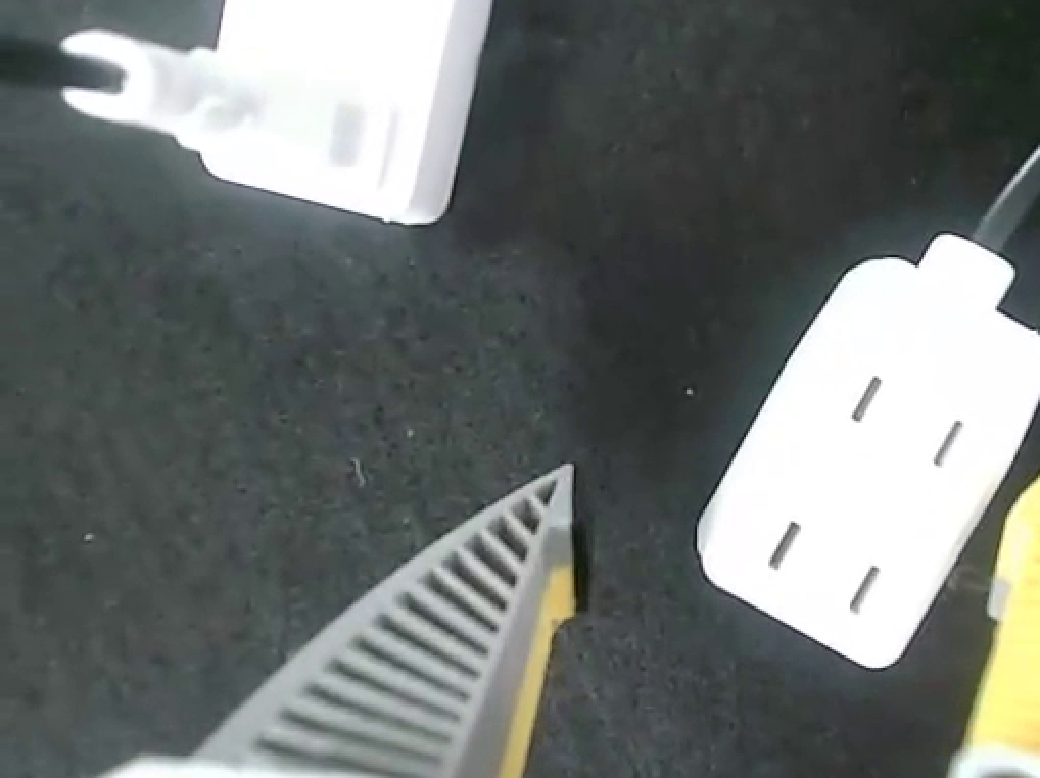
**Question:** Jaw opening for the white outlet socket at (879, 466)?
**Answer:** About 3.1 centimetres, judging by the image.

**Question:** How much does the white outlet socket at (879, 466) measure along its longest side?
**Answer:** Around 5.5 centimetres, longest side.

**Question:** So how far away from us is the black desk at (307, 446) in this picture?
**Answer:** Approximately 14.6 centimetres.

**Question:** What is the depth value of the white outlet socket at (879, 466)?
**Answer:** Around 11.7 centimetres.

